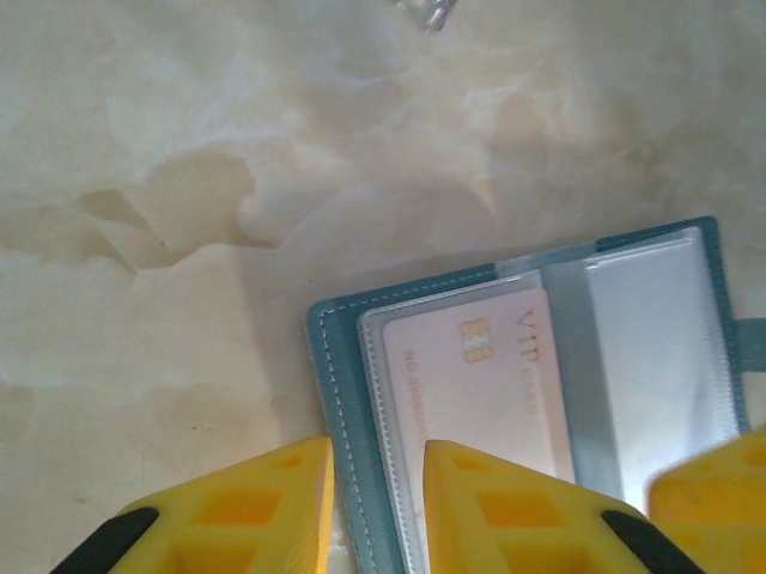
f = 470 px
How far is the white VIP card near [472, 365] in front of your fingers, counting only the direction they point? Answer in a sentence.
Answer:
The axial distance from the jaws to the white VIP card near [472, 365] is 4.0 cm.
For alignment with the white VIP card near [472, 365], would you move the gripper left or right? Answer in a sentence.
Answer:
The lateral correction needed for the white VIP card near [472, 365] is to the right.
